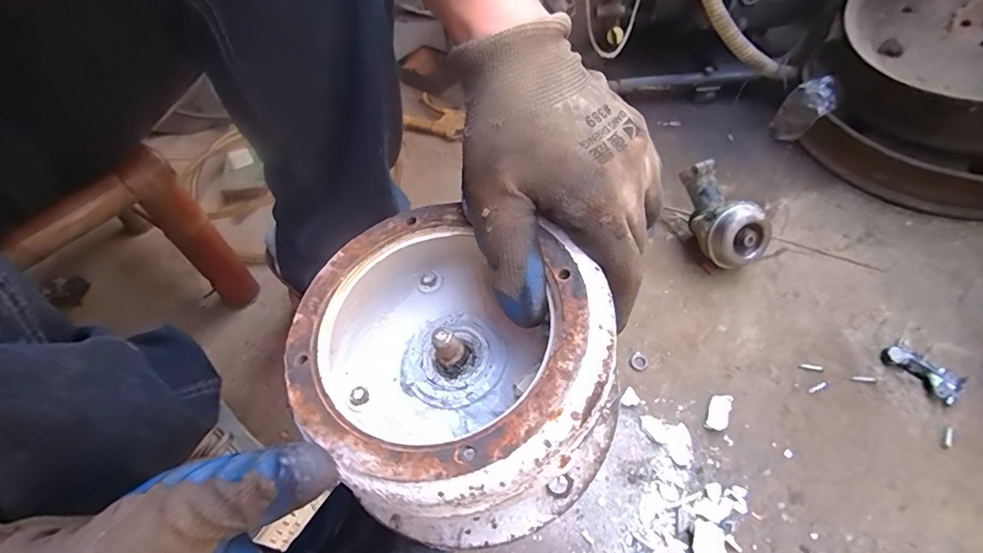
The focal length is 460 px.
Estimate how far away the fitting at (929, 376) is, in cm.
45.0
